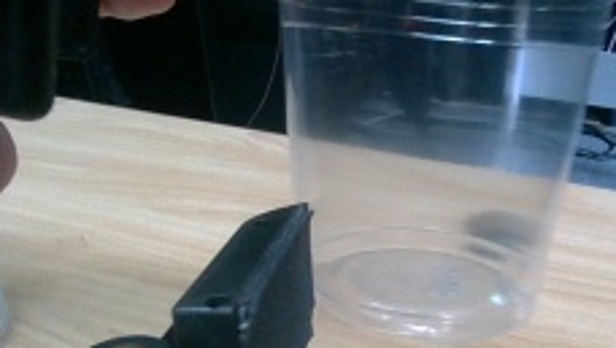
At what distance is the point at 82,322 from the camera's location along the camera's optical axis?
0.312m

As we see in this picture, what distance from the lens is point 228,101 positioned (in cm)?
162.6

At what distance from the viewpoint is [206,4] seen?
1.534m

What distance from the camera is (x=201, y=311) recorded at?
7.2cm

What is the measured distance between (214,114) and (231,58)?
0.495 feet

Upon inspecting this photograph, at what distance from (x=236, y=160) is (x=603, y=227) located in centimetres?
27.8

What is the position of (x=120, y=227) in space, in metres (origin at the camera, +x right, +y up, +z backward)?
(-0.116, -0.035, -0.394)

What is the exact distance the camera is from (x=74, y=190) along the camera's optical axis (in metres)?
0.443

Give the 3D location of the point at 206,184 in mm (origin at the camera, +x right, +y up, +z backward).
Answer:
(-70, -9, -442)

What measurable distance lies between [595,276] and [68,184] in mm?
363

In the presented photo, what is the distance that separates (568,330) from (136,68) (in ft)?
4.936

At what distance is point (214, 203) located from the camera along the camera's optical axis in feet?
1.367

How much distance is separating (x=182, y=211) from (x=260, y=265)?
33.5 centimetres

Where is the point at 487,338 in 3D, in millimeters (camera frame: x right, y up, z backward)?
(88, -81, -274)

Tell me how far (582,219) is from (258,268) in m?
0.343

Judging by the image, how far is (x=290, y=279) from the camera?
9.0 cm

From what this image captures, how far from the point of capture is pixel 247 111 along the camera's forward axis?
1.631m

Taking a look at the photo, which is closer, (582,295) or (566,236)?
(582,295)

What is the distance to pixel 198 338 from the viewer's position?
0.239ft
